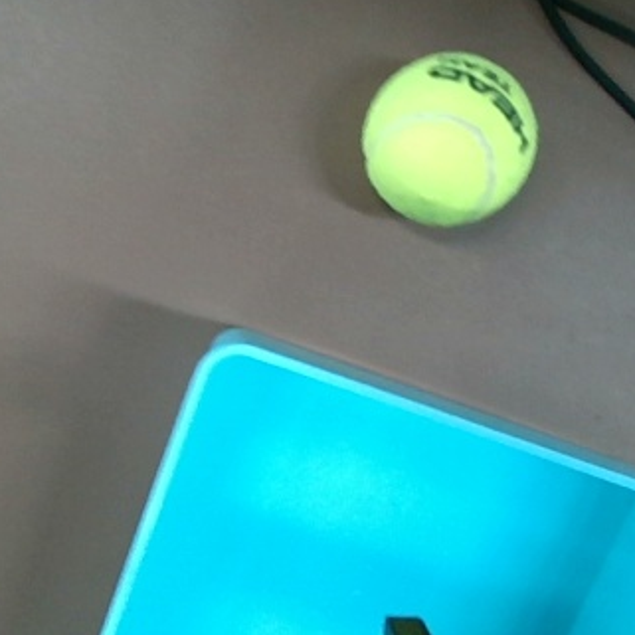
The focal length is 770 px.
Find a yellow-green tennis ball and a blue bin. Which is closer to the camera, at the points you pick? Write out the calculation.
Yellow-green tennis ball: pixel (452, 123), depth ≈ 28.2 cm
Blue bin: pixel (327, 499), depth ≈ 37.1 cm
Comparison: 28.2 < 37.1
Closer: yellow-green tennis ball
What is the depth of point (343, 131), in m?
0.339
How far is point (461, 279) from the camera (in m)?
0.353
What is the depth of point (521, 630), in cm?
38.7
